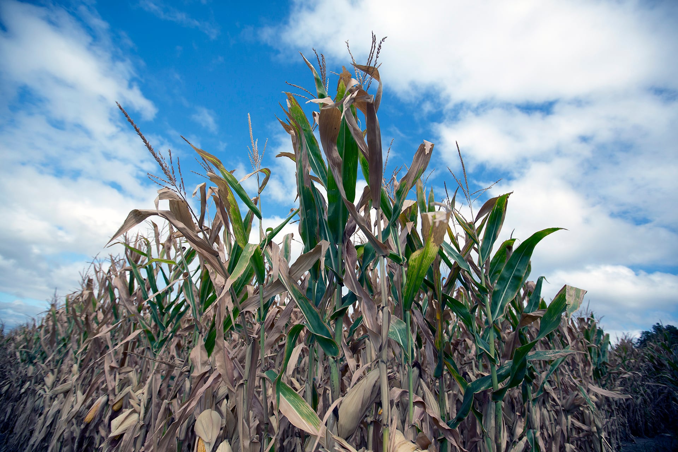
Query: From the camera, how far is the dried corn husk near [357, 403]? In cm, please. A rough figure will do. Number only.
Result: 111
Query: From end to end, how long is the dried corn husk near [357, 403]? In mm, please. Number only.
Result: 215
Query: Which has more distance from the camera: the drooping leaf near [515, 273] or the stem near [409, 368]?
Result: drooping leaf
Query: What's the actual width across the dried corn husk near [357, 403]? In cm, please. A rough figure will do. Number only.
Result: 7
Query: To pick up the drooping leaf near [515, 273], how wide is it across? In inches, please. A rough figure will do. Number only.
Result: 3
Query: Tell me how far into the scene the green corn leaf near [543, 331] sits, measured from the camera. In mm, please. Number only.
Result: 1345
